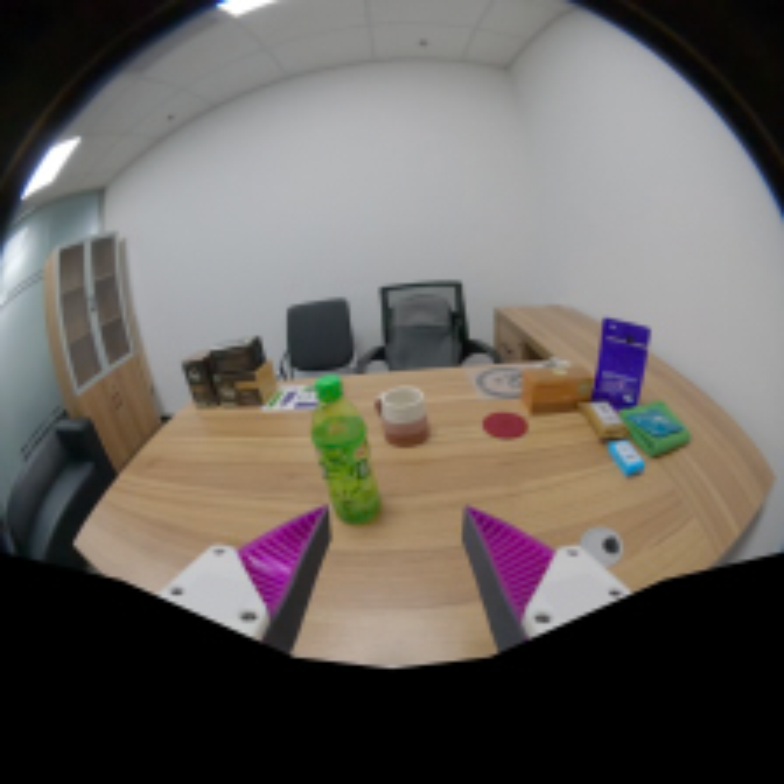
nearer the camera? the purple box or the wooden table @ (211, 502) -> wooden table
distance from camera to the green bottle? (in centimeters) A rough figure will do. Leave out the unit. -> 34
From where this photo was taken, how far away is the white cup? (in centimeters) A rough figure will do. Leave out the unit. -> 51
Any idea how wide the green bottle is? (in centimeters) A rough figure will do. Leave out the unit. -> 6
